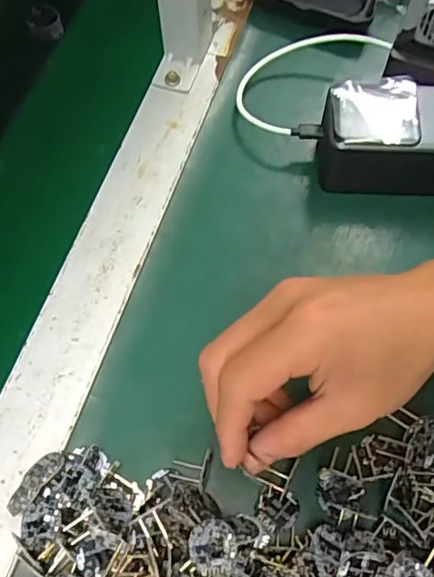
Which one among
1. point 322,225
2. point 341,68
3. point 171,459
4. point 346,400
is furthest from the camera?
point 341,68

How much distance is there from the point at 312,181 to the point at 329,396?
0.630 ft

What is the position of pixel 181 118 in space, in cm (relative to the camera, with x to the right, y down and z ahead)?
(-2.6, -12.6, 41.3)

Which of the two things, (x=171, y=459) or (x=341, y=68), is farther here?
(x=341, y=68)

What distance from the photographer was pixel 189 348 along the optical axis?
34.2 cm

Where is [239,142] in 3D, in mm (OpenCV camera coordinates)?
(17, -106, 404)

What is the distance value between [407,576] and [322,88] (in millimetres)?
342

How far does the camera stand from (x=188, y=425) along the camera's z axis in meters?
0.322

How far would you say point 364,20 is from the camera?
0.443 meters

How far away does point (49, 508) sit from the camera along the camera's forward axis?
0.938 feet

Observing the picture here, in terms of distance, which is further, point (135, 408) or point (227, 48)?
point (227, 48)

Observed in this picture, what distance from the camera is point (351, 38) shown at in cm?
41.2

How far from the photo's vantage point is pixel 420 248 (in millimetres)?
368

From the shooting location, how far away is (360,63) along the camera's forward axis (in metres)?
0.429

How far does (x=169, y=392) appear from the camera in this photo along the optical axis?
0.330 meters

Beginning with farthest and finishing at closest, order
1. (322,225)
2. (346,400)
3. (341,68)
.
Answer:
(341,68) → (322,225) → (346,400)

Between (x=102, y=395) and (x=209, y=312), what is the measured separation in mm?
84

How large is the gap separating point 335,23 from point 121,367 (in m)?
0.320

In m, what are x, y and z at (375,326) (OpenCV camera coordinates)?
(0.066, 0.016, 0.229)

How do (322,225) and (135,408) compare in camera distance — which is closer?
(135,408)

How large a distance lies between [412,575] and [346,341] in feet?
0.389

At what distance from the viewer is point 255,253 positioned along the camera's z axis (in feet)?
1.221

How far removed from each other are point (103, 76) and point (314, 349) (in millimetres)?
418
